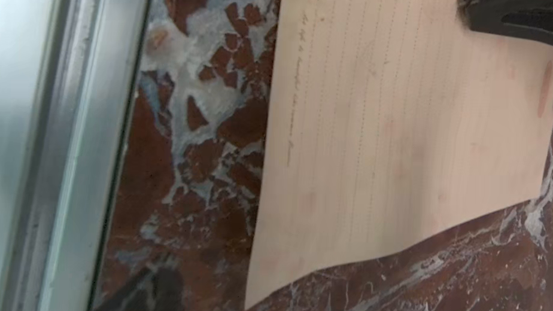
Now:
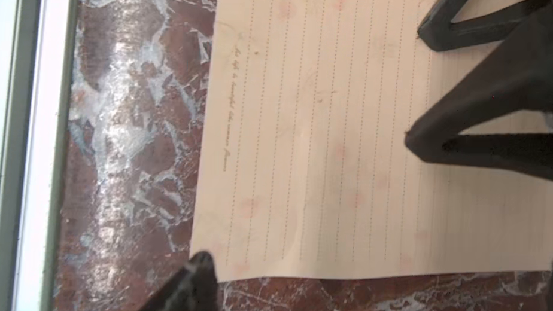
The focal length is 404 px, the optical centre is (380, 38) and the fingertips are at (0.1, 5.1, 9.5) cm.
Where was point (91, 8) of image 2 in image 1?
out of view
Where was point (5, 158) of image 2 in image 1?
[37, 123]
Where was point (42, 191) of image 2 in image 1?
[97, 171]
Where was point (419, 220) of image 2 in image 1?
[442, 184]
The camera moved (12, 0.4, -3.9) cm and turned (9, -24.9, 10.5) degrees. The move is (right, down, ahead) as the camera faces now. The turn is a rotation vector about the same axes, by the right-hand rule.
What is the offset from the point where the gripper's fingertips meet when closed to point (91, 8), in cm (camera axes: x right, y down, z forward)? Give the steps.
Same point in image 1: out of view, so can't triangulate
Depth: about 17.2 cm
Right of the camera = (x - centre x) * depth / focal length = (91 - 380) * 17.2 / 404 = -12.3 cm
Down from the camera = (y - centre y) * depth / focal length = (8 - 38) * 17.2 / 404 = -1.3 cm
From the fingertips = (right, down, depth) - fingertips = (-12.3, -1.3, 17.2) - (0.1, 5.1, 9.5) = (-12.4, -6.4, 7.7) cm
Between the fingers? no
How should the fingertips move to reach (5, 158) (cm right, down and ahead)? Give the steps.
Same point in image 1: (37, 123)
Lens distortion: small
Without the rotation = (37, 123) rotated by (-9, 24.9, -10.5) degrees = (280, 205)
Parallax in x = 280 - 5 = 275 px
Pixels from centre = 280 - 380 = -100 px
Depth = (focal length * move right - pixels from centre * move ahead) / parallax = (404 * 12 - (-100) * (-3.9)) / 275 = (4848 - 390) / 275 = 4458 / 275 = 16.2 cm
Right of the camera: about -15.1 cm
Down from the camera: about 4.5 cm
From the fingertips = (right, down, depth) - fingertips = (-15.1, 4.5, 16.2) - (0.1, 5.1, 9.5) = (-15.2, -0.6, 6.7) cm
Between the fingers? no
